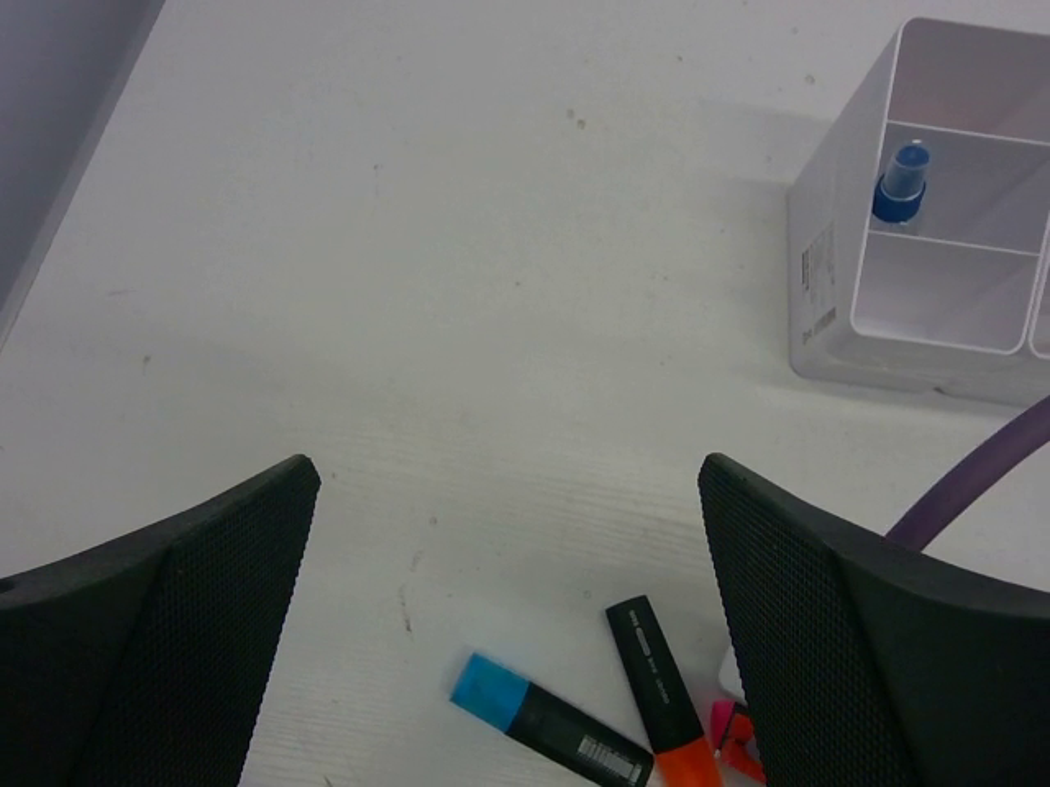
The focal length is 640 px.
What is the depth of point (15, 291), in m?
0.38
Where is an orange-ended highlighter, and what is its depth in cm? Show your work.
Pixel: (683, 753)
Endpoints: (637, 706), (685, 689)
Size in pixels = √((685 − 637)² + (706 − 689)²) = 51 px
Real size ≈ 2.6 cm
Distance from the camera = focal length × real size / size in pixels = 640 × 2.6 / 51 = 32.6 cm
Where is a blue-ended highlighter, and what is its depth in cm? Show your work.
Pixel: (489, 692)
Endpoints: (540, 751), (567, 704)
Size in pixels = √((567 − 540)² + (751 − 704)²) = 54 px
Real size ≈ 2.5 cm
Distance from the camera = focal length × real size / size in pixels = 640 × 2.5 / 54 = 29.6 cm
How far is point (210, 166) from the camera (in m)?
0.41
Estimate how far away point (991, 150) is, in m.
0.33
